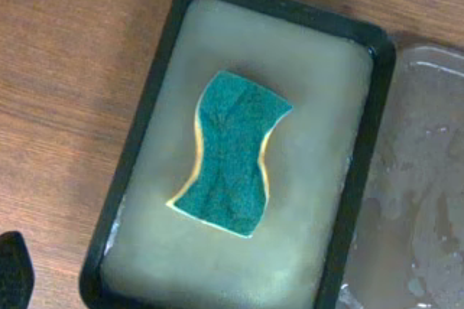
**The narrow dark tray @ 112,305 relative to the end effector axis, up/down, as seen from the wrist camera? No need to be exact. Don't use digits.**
nine inches down

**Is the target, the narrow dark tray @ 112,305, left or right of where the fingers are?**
left

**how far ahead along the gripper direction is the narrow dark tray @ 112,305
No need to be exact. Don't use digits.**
seven inches

